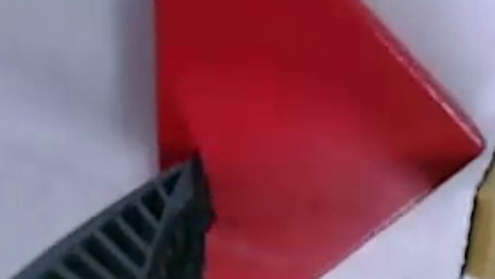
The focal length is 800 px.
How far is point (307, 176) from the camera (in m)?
0.12
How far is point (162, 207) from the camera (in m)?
0.11
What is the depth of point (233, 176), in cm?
12.4
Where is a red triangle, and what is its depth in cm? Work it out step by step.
Position in the image: (314, 121)
Edge pixels: (158, 90), (431, 79)
Apparent span = √((431 − 158)² + (90 − 79)²) = 273 px
Actual span ≈ 4.1 cm
Distance from the camera = focal length × actual span / apparent span = 800 × 4.1 / 273 = 12.0 cm
